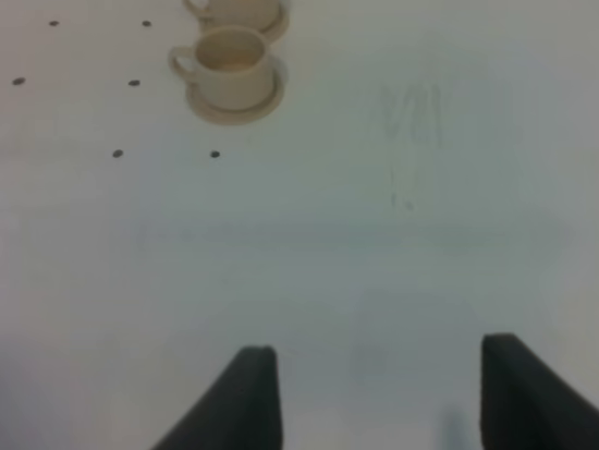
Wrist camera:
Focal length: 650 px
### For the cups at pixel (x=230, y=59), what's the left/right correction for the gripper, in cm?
left by 9.6 cm

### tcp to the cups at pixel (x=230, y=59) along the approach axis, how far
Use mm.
437 mm

